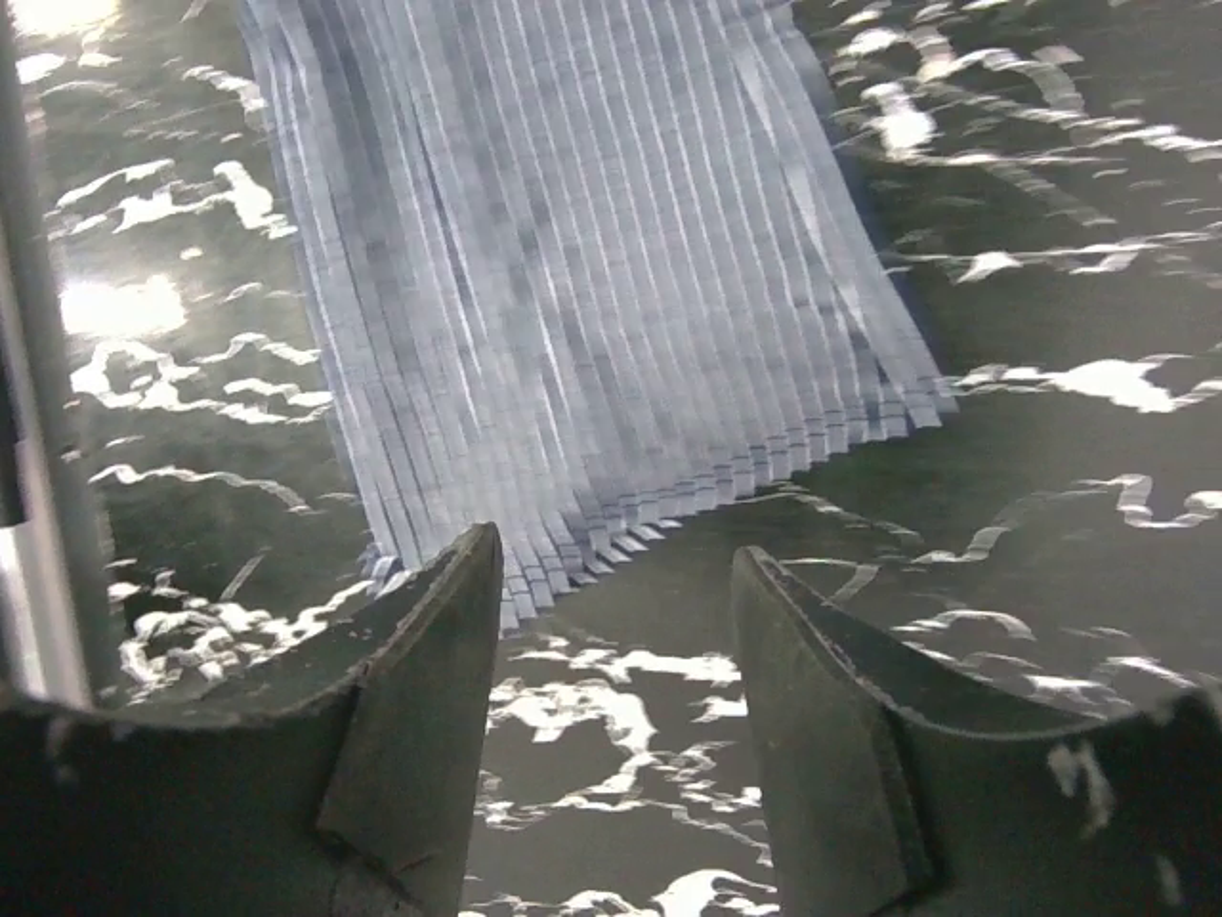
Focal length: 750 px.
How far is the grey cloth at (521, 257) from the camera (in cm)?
24.3
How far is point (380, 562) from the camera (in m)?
0.271
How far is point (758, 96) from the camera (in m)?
0.220
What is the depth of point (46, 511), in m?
0.297
